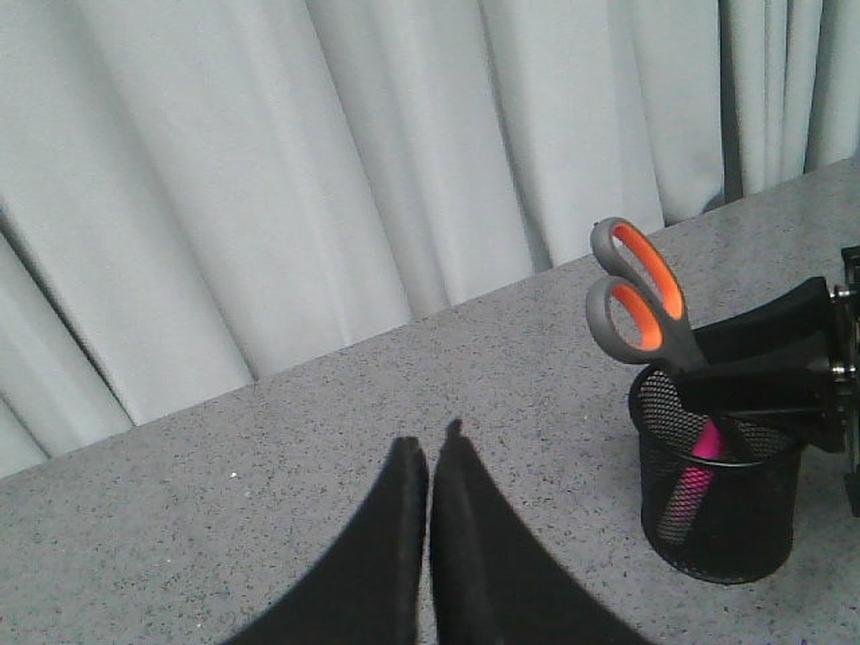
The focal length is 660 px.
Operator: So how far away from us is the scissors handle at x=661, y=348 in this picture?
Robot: 31.2cm
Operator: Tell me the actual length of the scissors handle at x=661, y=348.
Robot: 5.9cm
